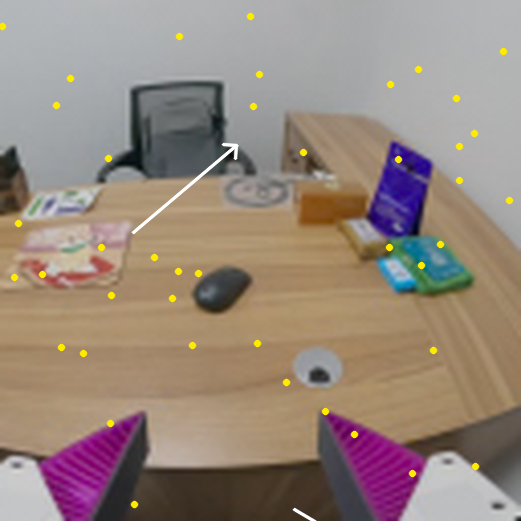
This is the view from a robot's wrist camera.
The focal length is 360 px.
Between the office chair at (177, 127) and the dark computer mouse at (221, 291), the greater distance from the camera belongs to the office chair.
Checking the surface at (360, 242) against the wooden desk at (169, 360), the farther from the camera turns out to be the surface at (360, 242).
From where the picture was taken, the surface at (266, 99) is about 188.6 cm away.
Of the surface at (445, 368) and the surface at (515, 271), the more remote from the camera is the surface at (515, 271).
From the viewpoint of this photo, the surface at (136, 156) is 149.1 cm away.
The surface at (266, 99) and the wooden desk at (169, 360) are 177.5 cm apart.
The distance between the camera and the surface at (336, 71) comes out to 181.5 cm.
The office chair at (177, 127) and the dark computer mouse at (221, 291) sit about 108.0 cm from each other.
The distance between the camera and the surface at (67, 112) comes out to 171.5 cm.
